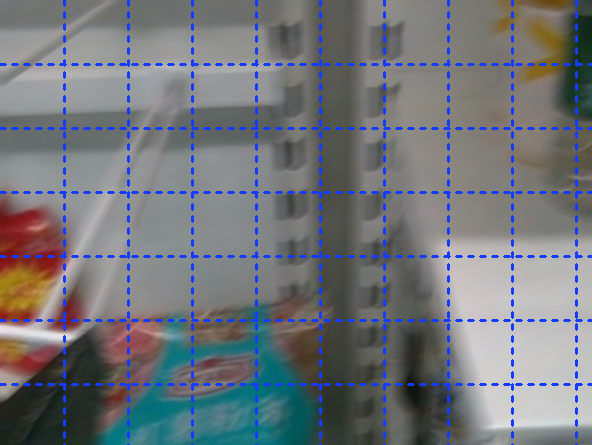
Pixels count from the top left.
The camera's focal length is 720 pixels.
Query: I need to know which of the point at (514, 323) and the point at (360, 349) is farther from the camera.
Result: the point at (360, 349)
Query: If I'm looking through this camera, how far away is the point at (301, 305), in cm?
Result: roughly 65.6 centimetres
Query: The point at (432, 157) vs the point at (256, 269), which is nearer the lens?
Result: the point at (432, 157)
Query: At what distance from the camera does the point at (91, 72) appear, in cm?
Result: roughly 52.1 centimetres
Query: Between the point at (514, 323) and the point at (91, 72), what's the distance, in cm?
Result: roughly 35.3 centimetres
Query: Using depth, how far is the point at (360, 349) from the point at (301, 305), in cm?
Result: roughly 9.1 centimetres
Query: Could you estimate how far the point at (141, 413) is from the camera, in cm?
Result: roughly 57.7 centimetres
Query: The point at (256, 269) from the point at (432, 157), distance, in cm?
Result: roughly 23.6 centimetres
